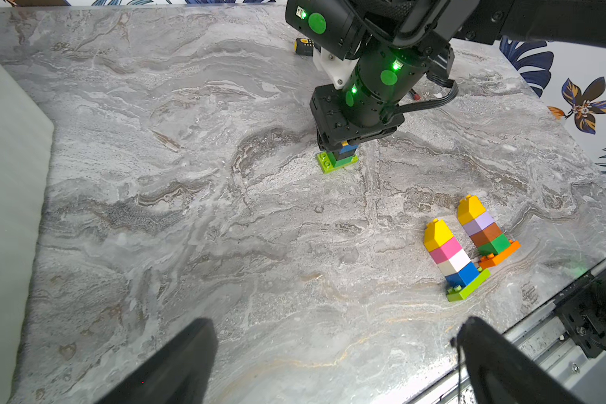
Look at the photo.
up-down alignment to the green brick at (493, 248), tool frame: down: 17.3 centimetres
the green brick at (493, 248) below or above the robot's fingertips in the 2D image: above
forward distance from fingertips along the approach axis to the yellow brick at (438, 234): 25.2 centimetres
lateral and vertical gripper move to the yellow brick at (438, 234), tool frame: right: 14.6 centimetres / down: 14.9 centimetres
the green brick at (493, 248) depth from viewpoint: 40.0 centimetres
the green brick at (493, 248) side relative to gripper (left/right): right
